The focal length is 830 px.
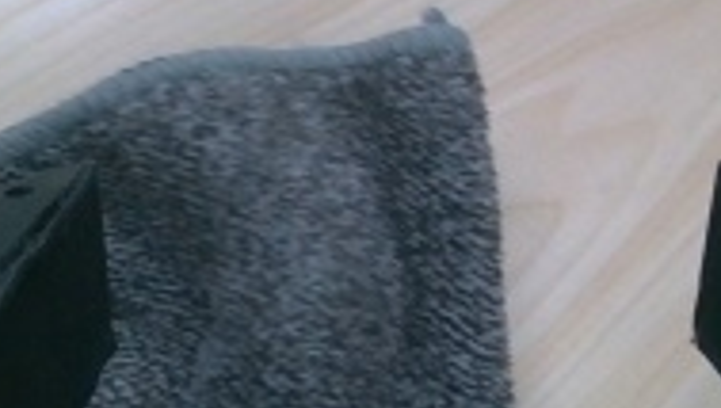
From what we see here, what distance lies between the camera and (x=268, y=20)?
0.227 meters

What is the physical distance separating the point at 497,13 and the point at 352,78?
97 millimetres

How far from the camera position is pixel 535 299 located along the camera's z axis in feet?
0.646

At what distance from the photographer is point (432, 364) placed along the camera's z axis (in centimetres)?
15.3

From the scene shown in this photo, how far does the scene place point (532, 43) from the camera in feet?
0.778

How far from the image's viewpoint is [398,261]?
0.158 m

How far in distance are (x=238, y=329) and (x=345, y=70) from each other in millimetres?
54

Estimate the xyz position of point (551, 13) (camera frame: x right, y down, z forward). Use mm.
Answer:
(56, -56, 244)

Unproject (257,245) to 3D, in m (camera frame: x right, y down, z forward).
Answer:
(-0.019, 0.007, 0.149)

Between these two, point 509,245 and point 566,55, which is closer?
point 509,245

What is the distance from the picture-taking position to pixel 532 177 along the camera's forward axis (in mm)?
214

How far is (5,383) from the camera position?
2.86 inches

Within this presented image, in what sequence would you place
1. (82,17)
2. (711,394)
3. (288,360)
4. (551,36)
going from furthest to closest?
(551,36) → (82,17) → (711,394) → (288,360)

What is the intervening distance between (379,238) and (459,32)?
4.2 cm

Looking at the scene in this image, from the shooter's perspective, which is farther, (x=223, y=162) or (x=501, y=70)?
(x=501, y=70)

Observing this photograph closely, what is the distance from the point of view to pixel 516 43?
0.236 metres

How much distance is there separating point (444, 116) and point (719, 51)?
133 mm

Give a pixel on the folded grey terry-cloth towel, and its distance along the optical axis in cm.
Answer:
(295, 371), 14.3 cm
